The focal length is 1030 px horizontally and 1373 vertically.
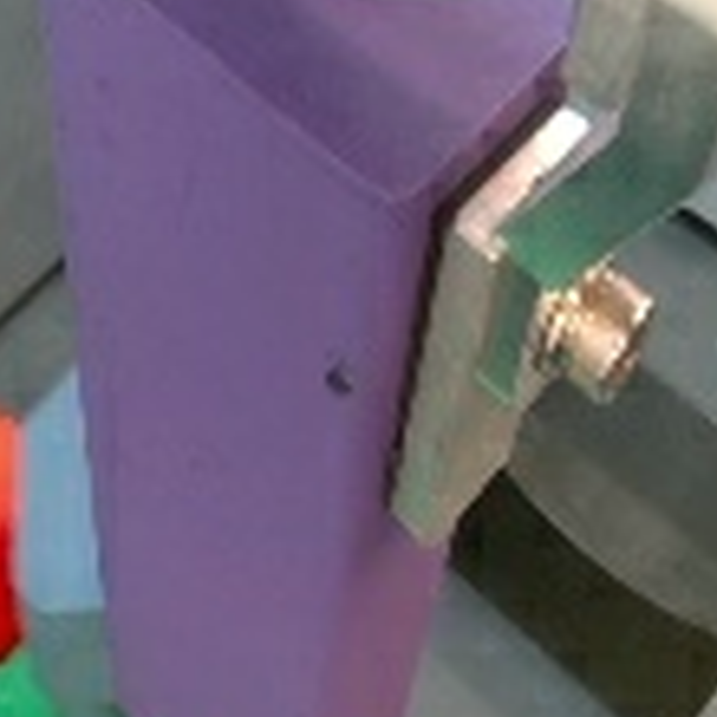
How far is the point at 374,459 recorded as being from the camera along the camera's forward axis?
140mm

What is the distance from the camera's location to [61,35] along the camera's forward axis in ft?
0.466

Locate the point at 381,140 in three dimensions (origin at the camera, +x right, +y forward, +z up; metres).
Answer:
(0.002, 0.118, 0.018)

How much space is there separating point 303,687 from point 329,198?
80 millimetres

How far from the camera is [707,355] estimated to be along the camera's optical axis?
0.549 meters

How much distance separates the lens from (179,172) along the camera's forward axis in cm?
13.7

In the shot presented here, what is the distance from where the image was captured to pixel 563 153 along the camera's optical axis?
12.6 centimetres

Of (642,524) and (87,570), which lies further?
(642,524)

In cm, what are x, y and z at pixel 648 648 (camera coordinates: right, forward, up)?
(11.0, 40.5, -8.4)

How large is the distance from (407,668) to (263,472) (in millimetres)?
69

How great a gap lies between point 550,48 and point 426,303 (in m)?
0.027

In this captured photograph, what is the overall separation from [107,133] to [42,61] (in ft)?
1.262

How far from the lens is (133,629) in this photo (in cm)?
22.0

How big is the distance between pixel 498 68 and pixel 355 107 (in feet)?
0.060

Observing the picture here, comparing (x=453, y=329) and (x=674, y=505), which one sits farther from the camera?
(x=674, y=505)

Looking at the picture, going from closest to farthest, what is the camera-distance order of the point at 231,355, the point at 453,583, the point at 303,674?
1. the point at 231,355
2. the point at 303,674
3. the point at 453,583

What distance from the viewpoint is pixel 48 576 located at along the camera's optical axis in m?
0.254

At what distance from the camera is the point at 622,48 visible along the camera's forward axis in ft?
0.340

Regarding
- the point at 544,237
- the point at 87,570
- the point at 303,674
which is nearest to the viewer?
the point at 544,237

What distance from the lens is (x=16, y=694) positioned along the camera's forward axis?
341 millimetres

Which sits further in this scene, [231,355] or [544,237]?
[231,355]

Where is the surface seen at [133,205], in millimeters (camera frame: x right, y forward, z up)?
(-33, 148, 17)

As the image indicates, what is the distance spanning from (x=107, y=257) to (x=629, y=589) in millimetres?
287
